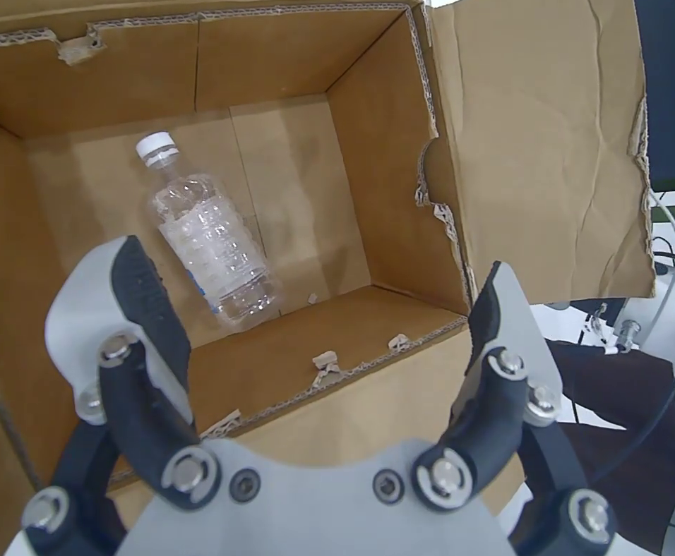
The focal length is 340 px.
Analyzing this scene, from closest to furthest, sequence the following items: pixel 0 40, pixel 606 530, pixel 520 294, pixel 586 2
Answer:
pixel 606 530 < pixel 520 294 < pixel 0 40 < pixel 586 2

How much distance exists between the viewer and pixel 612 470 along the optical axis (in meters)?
0.62

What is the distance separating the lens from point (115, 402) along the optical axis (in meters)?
0.07

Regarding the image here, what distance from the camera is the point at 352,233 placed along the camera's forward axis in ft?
1.28

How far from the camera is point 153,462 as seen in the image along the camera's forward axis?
0.06 meters

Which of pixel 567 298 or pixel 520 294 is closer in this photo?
pixel 520 294

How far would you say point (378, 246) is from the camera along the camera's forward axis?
36.6 cm

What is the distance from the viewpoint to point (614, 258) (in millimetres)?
239

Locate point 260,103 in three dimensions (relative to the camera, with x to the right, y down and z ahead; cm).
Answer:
(-7.8, -17.9, 32.7)

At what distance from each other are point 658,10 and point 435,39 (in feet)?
3.87

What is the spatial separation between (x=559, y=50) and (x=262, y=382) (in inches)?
11.71

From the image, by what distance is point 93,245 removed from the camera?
284 millimetres

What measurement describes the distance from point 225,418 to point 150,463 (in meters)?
0.15

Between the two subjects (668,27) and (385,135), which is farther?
(668,27)

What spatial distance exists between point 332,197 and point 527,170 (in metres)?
0.20

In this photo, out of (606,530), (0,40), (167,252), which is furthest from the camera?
(167,252)

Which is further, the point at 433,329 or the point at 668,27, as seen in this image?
the point at 668,27

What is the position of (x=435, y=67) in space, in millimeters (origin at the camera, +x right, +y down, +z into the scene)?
(70, -148, 226)

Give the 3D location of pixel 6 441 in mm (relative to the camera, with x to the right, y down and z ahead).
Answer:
(-161, 81, 151)

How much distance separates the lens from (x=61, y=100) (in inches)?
8.04

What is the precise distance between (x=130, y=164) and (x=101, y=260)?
25.3 cm

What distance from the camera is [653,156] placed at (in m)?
0.87

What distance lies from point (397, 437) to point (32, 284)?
0.26 m
